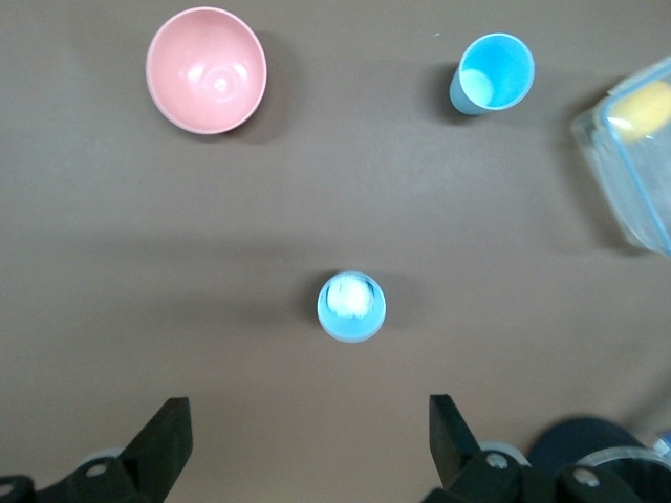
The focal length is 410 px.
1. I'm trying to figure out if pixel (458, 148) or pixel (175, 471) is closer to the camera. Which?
pixel (175, 471)
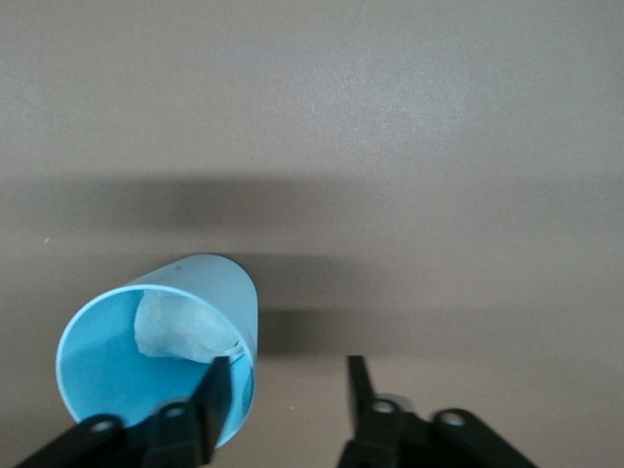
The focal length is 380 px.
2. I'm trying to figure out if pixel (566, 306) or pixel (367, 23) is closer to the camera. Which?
pixel (367, 23)
